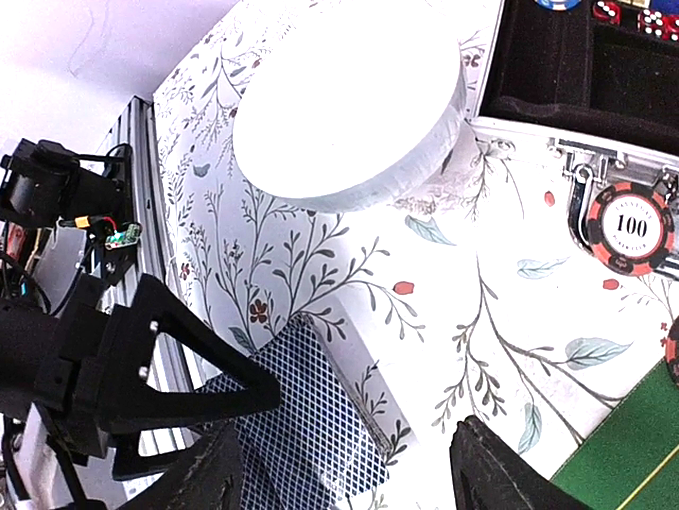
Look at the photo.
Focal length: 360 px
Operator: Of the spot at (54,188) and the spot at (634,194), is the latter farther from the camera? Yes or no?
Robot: no
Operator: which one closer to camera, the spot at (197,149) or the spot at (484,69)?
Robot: spot at (484,69)
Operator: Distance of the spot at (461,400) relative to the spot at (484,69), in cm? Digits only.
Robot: 15.4
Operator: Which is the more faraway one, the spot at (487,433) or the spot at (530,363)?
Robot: spot at (530,363)
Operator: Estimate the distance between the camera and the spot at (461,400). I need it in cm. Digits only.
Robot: 14.9
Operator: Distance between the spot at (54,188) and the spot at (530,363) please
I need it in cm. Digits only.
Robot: 40.6
